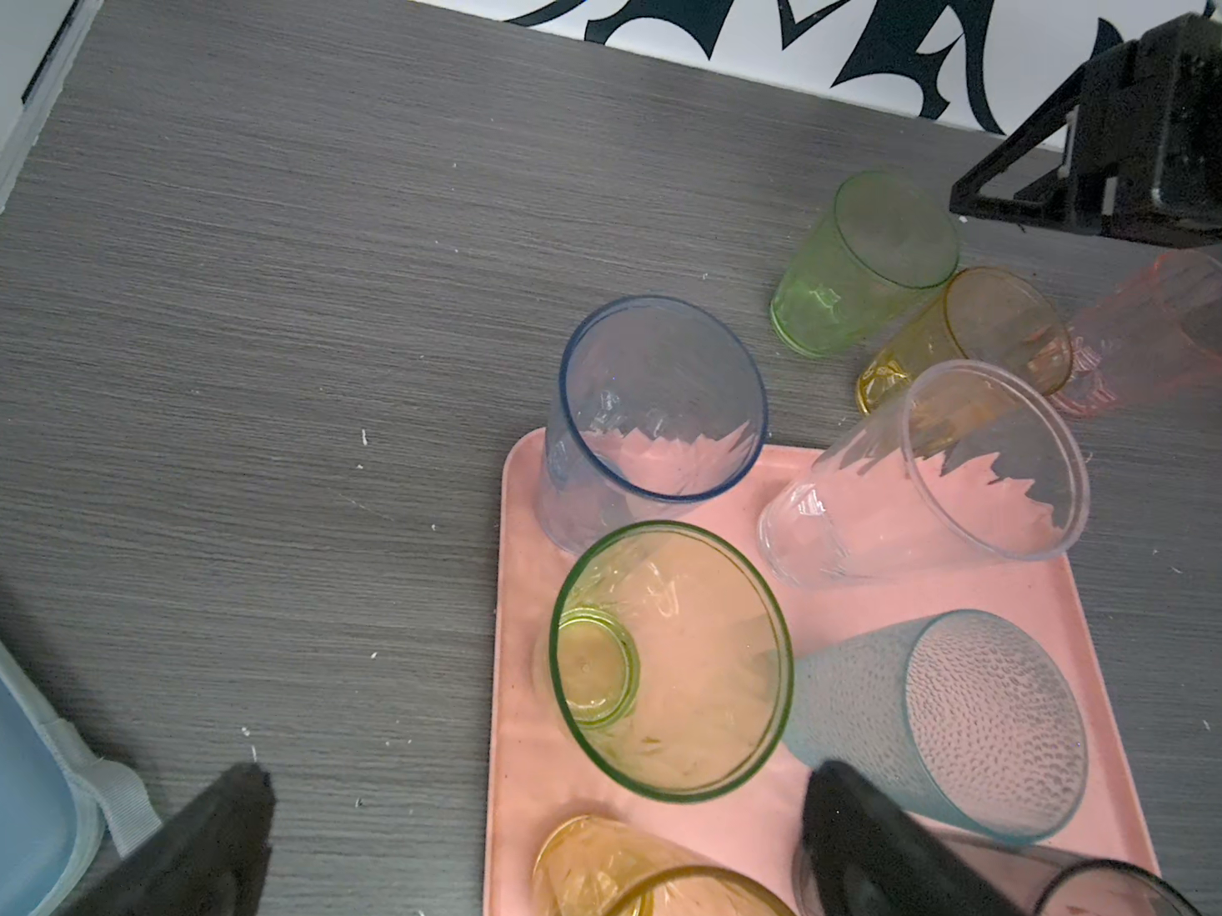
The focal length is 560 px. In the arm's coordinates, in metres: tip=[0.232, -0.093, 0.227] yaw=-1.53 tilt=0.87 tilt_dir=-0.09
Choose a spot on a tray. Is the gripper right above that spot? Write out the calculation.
Tray: pixel (549, 786)
Where the gripper would land: (464, 749)
Error right in the picture ~ 0.044 m
Error up in the picture ~ -0.017 m
Picture right, in the arm's axes = (cos(yaw), sin(yaw)) = (cos(-1.53), sin(-1.53)) = (0.041, -0.999)
Picture up, in the arm's axes = (-sin(yaw), cos(yaw)) = (0.999, 0.041)
Move = error right * picture right + error up * picture up = 0.044 * (0.041, -0.999) + (-0.017) * (0.999, 0.041) = (-0.015, -0.045) m
New position = tip + move = (0.232, -0.093) + (-0.015, -0.045) = (0.217, -0.138) m
Length of the move = sqrt((-0.015)**2 + (-0.045)**2) = 0.047 m
Lined up (within 0.02 m)? 0.047 >= 0.02, so no
